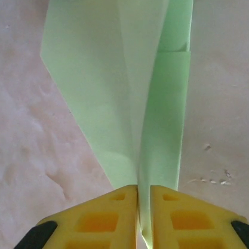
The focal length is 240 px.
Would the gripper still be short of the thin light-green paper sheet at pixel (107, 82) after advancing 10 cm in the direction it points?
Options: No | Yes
No
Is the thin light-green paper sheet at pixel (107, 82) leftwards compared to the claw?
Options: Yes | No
Yes
